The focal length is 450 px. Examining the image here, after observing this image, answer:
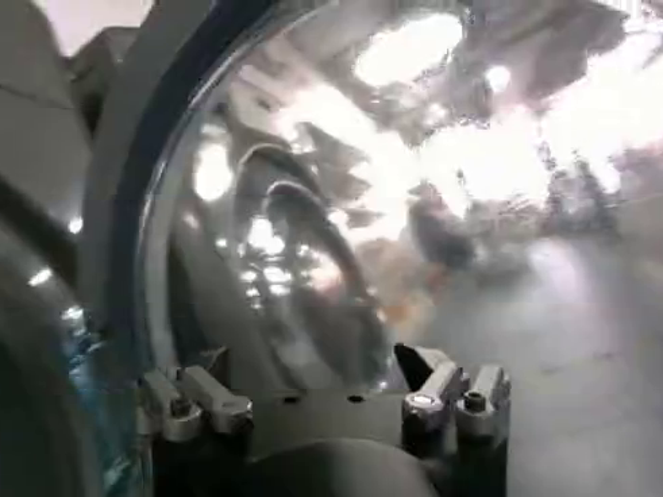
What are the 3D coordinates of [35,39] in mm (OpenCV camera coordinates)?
(-327, -231, 462)

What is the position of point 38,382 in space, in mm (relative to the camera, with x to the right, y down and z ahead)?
(-228, 105, 326)

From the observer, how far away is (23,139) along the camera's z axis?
391 millimetres

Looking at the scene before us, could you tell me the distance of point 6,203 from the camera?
350 millimetres

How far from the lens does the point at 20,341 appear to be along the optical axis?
0.322 m

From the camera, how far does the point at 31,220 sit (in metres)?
0.364

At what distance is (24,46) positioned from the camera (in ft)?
1.451

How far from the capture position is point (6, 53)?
0.416m

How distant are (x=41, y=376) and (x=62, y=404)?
2.8 cm

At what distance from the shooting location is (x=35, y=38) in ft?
1.520

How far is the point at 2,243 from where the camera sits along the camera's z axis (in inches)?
13.17

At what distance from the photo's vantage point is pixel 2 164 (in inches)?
14.10

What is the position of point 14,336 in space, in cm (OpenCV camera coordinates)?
(-24.3, 6.8, 31.9)
